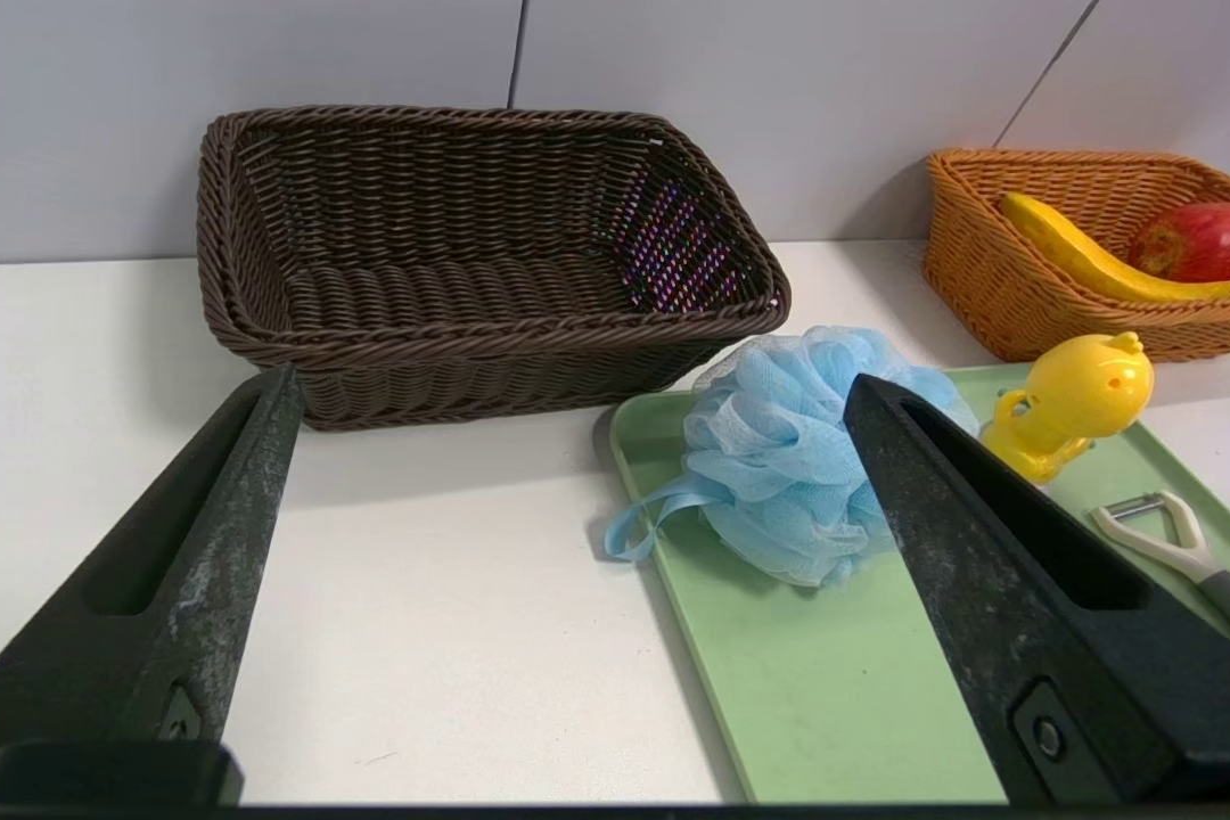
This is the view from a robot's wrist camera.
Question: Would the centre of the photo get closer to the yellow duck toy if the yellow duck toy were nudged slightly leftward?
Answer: Yes

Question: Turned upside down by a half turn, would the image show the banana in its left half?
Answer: Yes

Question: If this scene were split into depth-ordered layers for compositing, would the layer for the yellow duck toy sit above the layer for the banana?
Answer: Yes

